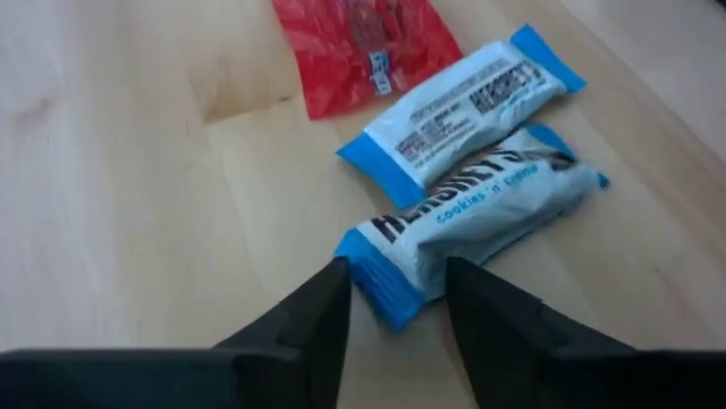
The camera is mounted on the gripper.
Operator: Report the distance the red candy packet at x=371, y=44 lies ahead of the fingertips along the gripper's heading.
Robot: 5.7 cm along the approach axis.
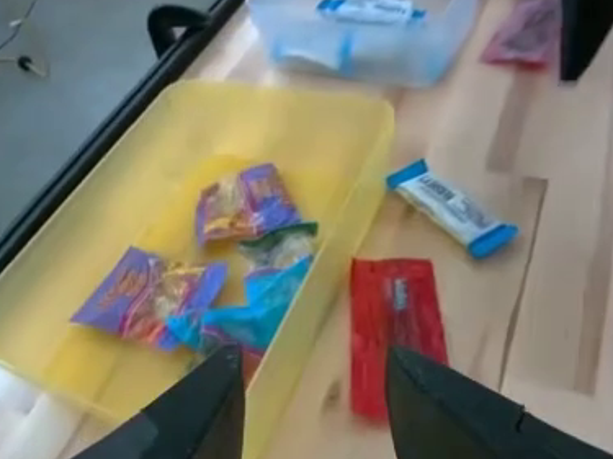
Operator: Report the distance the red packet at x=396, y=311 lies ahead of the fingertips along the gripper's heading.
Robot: 19.4 cm along the approach axis.
